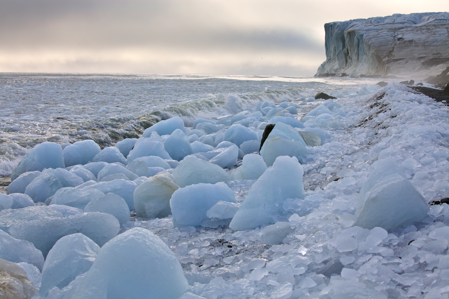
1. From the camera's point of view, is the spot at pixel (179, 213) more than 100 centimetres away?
Yep
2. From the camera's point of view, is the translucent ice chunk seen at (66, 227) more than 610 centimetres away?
Nope
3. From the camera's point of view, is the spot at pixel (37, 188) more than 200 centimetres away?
Yep
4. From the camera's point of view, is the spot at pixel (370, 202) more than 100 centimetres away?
Yep
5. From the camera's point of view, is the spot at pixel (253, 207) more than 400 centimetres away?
Nope
